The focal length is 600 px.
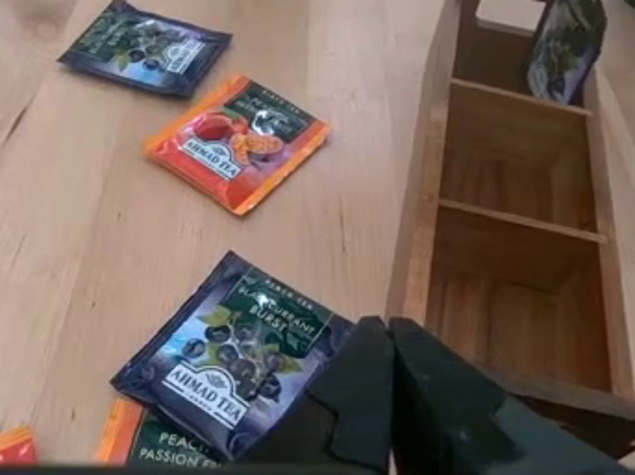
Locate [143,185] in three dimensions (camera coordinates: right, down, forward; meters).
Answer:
(-0.082, -0.024, 0.287)

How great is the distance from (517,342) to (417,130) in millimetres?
133

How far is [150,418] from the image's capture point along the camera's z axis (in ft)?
0.715

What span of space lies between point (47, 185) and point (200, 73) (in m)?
0.106

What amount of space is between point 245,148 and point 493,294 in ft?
0.453

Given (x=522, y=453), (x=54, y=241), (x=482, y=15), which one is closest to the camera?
(x=522, y=453)

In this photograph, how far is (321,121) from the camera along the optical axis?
0.323m

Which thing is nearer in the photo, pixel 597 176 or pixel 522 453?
pixel 522 453

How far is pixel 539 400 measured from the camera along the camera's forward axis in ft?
0.572

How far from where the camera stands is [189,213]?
280 millimetres

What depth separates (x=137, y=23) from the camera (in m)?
0.357

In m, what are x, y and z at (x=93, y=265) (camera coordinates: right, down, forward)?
(-0.095, 0.012, 0.258)

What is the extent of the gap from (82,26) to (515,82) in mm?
253

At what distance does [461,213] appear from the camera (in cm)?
24.0

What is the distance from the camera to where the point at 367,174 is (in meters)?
0.308

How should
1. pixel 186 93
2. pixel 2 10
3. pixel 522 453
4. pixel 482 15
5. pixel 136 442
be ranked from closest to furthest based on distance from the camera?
pixel 522 453 → pixel 136 442 → pixel 186 93 → pixel 2 10 → pixel 482 15

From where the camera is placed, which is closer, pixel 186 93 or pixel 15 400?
pixel 15 400

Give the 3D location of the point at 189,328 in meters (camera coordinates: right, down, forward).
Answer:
(-0.051, 0.036, 0.240)

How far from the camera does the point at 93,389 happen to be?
0.738ft

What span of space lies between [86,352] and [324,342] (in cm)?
9.3

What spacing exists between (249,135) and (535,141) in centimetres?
14.3

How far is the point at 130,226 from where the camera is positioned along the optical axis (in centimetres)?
27.2

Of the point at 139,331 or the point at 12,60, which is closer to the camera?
the point at 139,331
